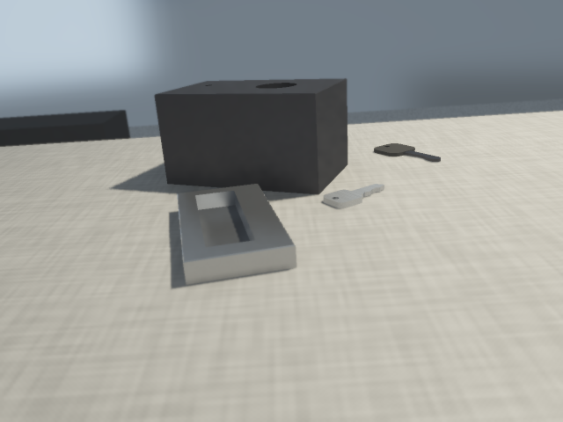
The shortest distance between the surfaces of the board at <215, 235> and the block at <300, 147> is 1.7 centimetres.
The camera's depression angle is 21°.
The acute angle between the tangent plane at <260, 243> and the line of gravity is 90°.
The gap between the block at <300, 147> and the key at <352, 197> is 1.1 centimetres.
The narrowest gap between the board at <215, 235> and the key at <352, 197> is 3.6 centimetres.
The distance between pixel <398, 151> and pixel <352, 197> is 11.1 centimetres.
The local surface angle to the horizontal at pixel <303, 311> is 0°.
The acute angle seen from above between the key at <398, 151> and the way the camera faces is 33°.
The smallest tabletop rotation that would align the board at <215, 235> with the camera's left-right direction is 78°.
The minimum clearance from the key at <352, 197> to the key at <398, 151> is 7.0 centimetres.
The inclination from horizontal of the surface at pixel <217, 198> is 90°.
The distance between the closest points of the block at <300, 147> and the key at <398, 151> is 3.6 centimetres.
